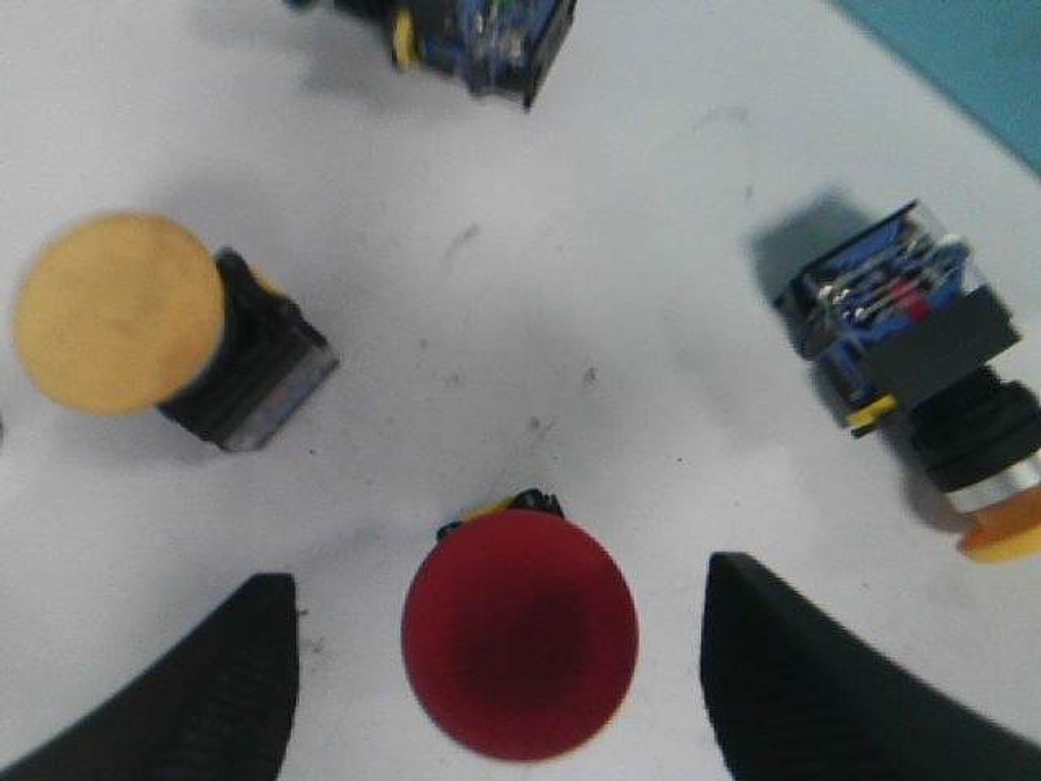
Q1. Does the upright red button @ <519, 651> fit in 2 cm of space side to side? Write 1 for yes and 0 for no.
A1. 0

